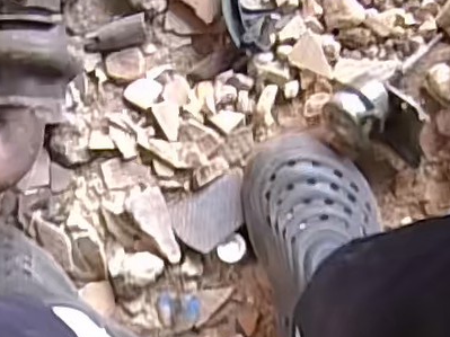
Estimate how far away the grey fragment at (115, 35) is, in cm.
71.4
